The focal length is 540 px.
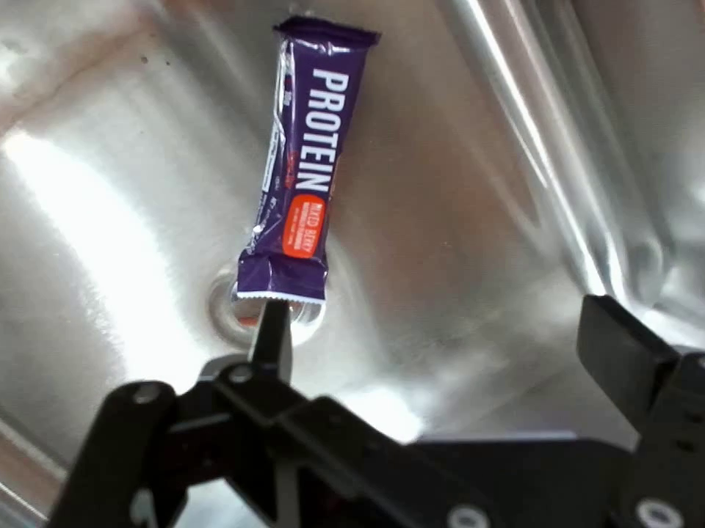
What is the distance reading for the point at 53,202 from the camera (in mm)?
238

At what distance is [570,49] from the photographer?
24.0 cm

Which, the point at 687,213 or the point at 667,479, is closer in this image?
the point at 667,479

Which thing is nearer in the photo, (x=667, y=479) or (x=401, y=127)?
(x=667, y=479)

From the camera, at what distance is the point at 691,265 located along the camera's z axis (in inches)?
10.69

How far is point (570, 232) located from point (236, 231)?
0.576 feet

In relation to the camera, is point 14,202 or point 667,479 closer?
point 667,479

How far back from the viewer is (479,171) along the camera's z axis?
268 millimetres

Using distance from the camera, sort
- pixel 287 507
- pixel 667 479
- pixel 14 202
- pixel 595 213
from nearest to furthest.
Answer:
pixel 667 479 → pixel 287 507 → pixel 14 202 → pixel 595 213

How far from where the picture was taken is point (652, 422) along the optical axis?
0.304 ft

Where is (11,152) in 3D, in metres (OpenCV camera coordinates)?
(-0.147, -0.048, 0.227)

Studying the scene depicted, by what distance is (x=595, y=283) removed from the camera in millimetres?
303

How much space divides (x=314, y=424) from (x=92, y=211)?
195 mm

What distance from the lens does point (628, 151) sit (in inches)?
10.10

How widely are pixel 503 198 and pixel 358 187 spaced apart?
74 millimetres

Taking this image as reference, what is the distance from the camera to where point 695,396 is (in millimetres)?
100

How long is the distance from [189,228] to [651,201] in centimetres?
22.3

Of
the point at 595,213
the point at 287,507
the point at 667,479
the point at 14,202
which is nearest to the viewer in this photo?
the point at 667,479

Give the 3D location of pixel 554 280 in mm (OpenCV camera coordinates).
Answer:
(111, 9, 302)

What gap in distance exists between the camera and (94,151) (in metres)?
0.23

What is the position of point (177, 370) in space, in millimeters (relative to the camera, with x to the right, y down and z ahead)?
(-94, 57, 285)

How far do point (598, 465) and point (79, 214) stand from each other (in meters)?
0.23

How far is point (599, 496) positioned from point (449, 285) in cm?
21.1
